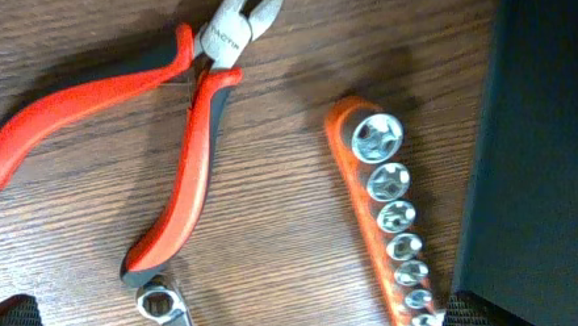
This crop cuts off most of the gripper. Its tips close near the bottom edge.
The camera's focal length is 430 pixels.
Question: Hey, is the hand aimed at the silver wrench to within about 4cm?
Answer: no

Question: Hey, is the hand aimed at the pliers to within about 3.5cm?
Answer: no

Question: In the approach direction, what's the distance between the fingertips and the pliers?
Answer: approx. 5.0cm

